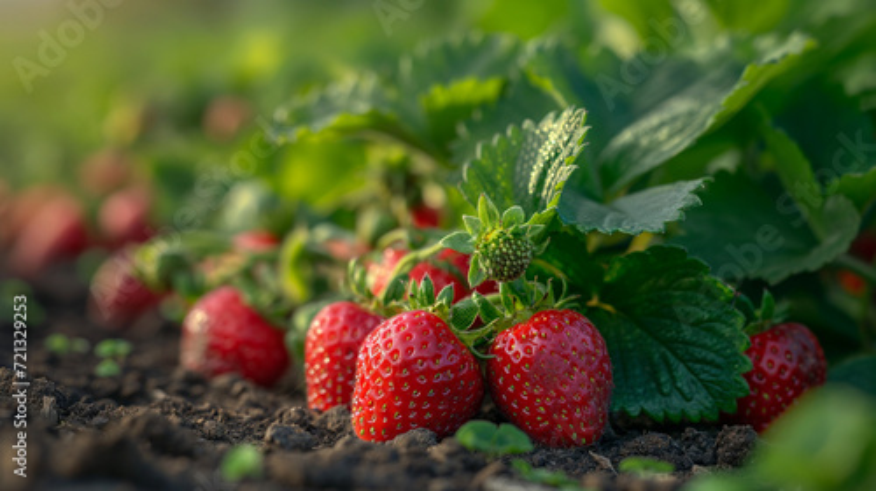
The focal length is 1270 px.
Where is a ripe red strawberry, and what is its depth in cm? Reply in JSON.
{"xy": [552, 377], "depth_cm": 32.9}
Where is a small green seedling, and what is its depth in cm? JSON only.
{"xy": [493, 439], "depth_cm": 31.0}
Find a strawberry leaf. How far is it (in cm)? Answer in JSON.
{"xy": [409, 95], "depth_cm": 43.0}
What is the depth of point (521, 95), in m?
0.409
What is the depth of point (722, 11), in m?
0.476
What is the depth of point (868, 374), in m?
0.388
